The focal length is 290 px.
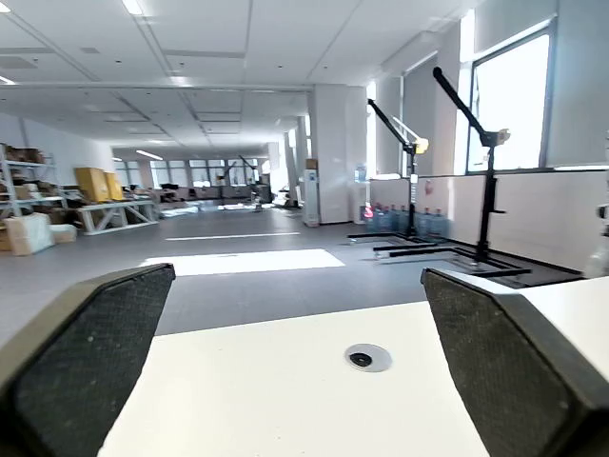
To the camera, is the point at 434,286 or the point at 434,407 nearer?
the point at 434,286

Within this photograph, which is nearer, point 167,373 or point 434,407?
point 434,407

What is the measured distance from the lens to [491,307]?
0.210 ft

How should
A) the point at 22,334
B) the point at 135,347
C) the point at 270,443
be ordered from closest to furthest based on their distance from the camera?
the point at 22,334
the point at 135,347
the point at 270,443

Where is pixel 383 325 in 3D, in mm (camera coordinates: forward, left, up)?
(441, -122, -116)

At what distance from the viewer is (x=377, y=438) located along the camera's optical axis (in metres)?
0.25

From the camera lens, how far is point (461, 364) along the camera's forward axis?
75 millimetres

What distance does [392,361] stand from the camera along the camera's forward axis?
35.6 centimetres

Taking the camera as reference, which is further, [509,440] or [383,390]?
[383,390]

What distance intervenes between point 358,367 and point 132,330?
0.32m

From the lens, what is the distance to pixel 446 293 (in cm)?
8.2

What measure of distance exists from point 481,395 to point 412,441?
0.751ft

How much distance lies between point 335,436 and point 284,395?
71 mm

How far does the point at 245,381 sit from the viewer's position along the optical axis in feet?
1.08

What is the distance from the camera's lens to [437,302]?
8.7 cm

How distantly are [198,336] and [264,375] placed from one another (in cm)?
14.4

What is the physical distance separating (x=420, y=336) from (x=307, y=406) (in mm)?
199

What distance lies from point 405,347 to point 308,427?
0.18 metres

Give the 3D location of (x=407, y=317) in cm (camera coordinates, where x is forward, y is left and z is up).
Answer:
(46.2, -16.5, -10.9)

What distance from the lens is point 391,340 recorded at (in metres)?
0.40

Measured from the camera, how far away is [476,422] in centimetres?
6.9

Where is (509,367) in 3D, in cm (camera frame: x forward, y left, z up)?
(5.9, -4.2, -2.4)

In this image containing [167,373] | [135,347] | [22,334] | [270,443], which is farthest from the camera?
[167,373]
